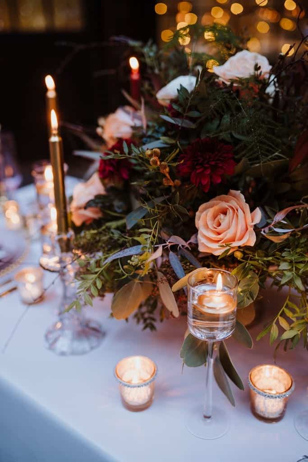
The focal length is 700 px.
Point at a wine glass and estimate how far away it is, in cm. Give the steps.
Pixel: (211, 330)
Edges: (207, 438), (212, 269)
Apparent size = sqrt((212 - 207)**2 + (438 - 269)**2) = 169 px
True size ~ 20.1 cm
Distance from the camera = focal length * true size / apparent size = 700 * 20.1 / 169 = 83.3 cm
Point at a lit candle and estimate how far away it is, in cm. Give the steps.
Pixel: (58, 176)
Edges: (53, 110), (63, 233)
Apparent size = sqrt((63 - 53)**2 + (233 - 110)**2) = 123 px
True size ~ 18.0 cm
Distance from the camera = focal length * true size / apparent size = 700 * 18.0 / 123 = 102.4 cm
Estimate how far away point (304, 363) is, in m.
1.006
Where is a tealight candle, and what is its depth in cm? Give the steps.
Pixel: (269, 391)
Edges: (269, 364), (269, 421)
Apparent size = 421 - 364 = 57 px
True size ~ 7.5 cm
Distance from the camera = focal length * true size / apparent size = 700 * 7.5 / 57 = 92.1 cm
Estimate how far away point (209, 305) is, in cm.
82.0
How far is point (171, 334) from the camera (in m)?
1.077
